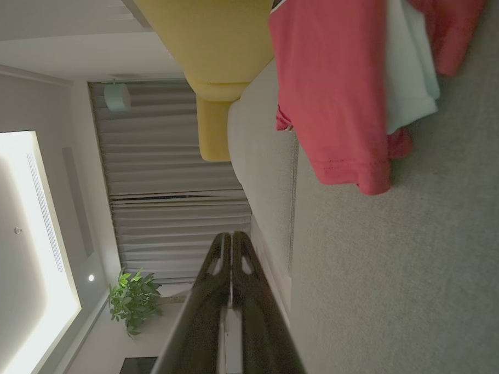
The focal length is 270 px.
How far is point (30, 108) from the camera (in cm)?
265.5
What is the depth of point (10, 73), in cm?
224.8
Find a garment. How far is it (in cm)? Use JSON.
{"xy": [329, 33], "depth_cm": 15.1}
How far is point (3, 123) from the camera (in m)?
2.32
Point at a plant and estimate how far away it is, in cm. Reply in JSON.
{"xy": [134, 294], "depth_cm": 338.6}
